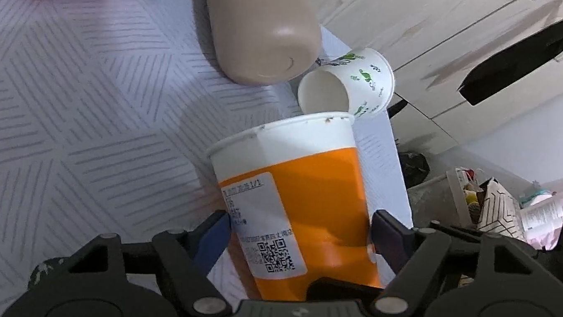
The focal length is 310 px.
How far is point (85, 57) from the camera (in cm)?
13.8
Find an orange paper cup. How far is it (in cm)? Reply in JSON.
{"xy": [291, 184], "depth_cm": 12.6}
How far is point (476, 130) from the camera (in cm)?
120.1
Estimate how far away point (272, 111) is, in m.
0.239
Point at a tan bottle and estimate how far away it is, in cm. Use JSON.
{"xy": [265, 28], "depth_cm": 17.6}
